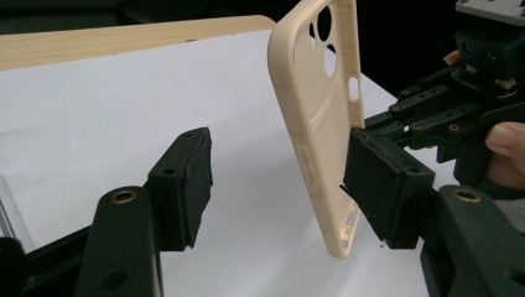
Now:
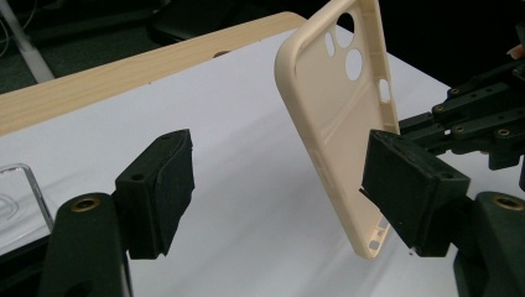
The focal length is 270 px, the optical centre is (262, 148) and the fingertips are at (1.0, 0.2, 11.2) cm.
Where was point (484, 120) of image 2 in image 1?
[436, 117]
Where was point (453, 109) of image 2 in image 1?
[407, 108]
